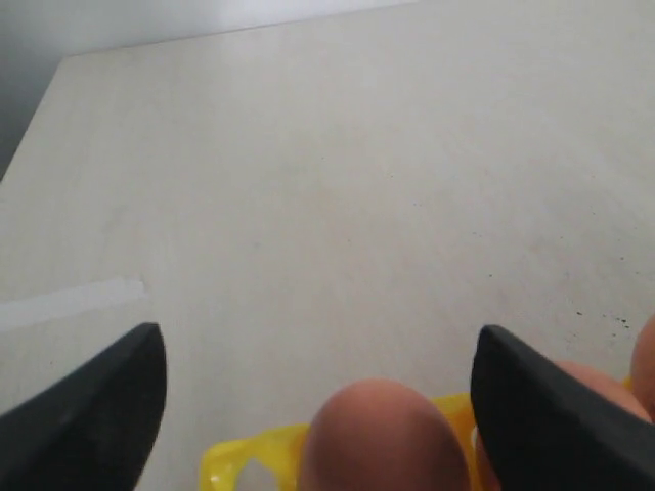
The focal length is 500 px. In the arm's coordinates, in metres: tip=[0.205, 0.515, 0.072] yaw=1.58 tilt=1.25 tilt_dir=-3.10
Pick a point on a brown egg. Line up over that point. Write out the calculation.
Brown egg: pixel (374, 435)
Going straight down, the gripper lands at: (327, 387)
Gap right in the picture ≈ 0.010 m
Gap up in the picture ≈ -0.017 m
Picture right, in the arm's axes = (cos(yaw), sin(yaw)) = (cos(1.58), sin(1.58)) = (-0.009, 1.000)
Picture up, in the arm's axes = (-sin(yaw), cos(yaw)) = (-1.000, -0.009)
Move = gap right × picture right + gap up × picture up = 0.010 × (-0.009, 1.000) + (-0.017) × (-1.000, -0.009) = (0.017, 0.010) m
New position = tip + move = (0.205, 0.515) + (0.017, 0.010) = (0.222, 0.525) m
Length of the move = √(0.017² + 0.010²) = 0.01972 m
Lined up to begin with (within 0.02 m)? 0.01972 < 0.02, so yes
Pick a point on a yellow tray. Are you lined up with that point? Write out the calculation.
Yellow tray: pixel (230, 465)
Going straight down, the gripper lands at: (327, 387)
Gap right in the picture ≈ -0.032 m
Gap up in the picture ≈ 0.000 m
Picture right, in the arm's axes = (cos(yaw), sin(yaw)) = (cos(1.58), sin(1.58)) = (-0.009, 1.000)
Picture up, in the arm's axes = (-sin(yaw), cos(yaw)) = (-1.000, -0.009)
Move = gap right × picture right + gap up × picture up = -0.032 × (-0.009, 1.000) + 0.000 × (-1.000, -0.009) = (0.000, -0.032) m
New position = tip + move = (0.205, 0.515) + (0.000, -0.032) = (0.205, 0.483) m
Length of the move = √(0.000² + (-0.032)²) = 0.032 m
Lined up (within 0.02 m)? 0.032 ≥ 0.02, so no
